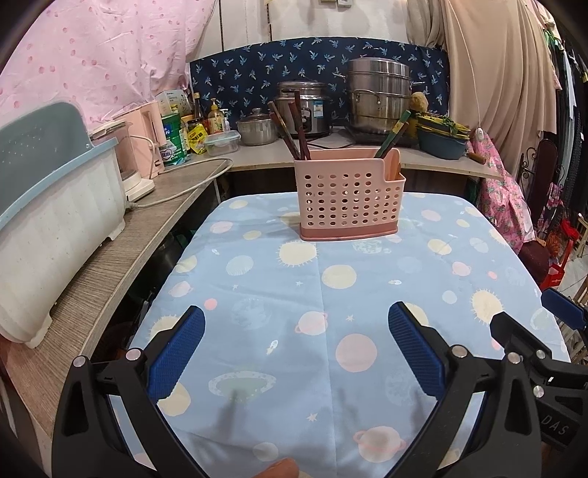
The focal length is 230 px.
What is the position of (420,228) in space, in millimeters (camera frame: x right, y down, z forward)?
(249, -21, 398)

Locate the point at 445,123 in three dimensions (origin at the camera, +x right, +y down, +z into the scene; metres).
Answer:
(0.552, -0.421, 0.608)

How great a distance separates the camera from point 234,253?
1.259 ft

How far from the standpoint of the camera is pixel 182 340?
0.085 metres

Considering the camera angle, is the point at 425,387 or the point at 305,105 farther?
the point at 305,105

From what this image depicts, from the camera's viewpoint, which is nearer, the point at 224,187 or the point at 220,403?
the point at 220,403

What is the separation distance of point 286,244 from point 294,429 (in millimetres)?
289

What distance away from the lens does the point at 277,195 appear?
1.823 ft

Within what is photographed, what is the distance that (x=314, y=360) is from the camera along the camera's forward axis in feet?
0.733

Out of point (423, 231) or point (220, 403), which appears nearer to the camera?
point (220, 403)

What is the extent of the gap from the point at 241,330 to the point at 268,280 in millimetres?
90

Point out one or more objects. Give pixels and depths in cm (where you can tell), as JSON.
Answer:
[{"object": "rice cooker", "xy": [303, 107]}, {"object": "wooden counter", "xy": [110, 254], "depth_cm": 29.8}, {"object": "blue planet-print tablecloth", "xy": [331, 280], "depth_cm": 31.7}, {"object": "pink perforated utensil holder", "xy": [347, 195], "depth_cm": 34.7}, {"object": "blue basin", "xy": [443, 142], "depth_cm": 65.7}]

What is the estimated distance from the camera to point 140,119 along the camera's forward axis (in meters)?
0.491

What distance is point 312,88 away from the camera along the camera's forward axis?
793mm

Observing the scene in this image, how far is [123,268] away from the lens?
0.878 feet

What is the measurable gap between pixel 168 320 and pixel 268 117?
84.4 centimetres

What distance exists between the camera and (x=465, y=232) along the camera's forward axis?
0.372 m

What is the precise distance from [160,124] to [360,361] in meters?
0.746
